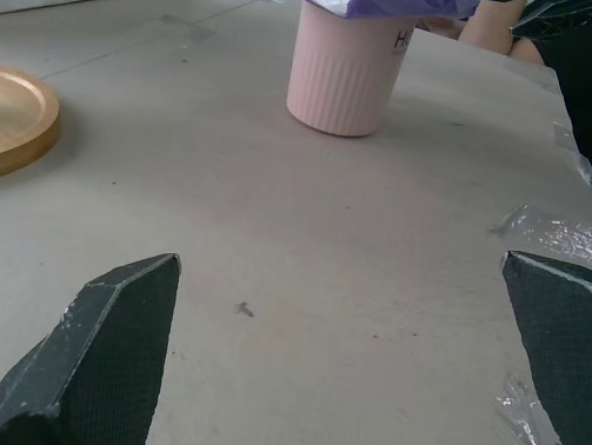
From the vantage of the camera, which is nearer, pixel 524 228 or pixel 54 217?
pixel 54 217

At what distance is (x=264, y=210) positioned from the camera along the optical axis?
260mm

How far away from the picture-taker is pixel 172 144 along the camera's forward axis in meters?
0.30

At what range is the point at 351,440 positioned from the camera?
16.2 cm

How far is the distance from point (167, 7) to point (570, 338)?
55.0 cm

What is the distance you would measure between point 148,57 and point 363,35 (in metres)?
0.20

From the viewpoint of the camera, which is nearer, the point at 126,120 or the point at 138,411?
the point at 138,411

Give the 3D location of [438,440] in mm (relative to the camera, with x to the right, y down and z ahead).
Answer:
(53, 82, 169)

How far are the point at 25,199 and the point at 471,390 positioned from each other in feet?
0.75

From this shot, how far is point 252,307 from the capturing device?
7.99 inches

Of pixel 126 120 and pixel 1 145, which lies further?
pixel 126 120

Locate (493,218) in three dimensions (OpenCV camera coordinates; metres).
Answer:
(0.129, -0.003, 0.299)

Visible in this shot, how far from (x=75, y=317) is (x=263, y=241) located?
17.0 centimetres

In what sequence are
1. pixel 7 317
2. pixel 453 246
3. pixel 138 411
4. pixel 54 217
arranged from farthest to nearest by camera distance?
pixel 453 246
pixel 54 217
pixel 7 317
pixel 138 411

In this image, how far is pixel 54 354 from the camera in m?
0.06

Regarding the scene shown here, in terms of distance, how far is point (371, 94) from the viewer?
32.3 cm

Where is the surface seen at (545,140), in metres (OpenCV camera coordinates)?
(0.228, -0.075, 0.421)

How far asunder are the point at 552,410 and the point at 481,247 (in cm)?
20.0

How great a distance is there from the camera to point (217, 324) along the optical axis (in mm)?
192

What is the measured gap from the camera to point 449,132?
393mm

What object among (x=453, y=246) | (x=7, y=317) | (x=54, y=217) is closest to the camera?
(x=7, y=317)

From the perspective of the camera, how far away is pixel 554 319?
83mm

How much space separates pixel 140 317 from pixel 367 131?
294mm
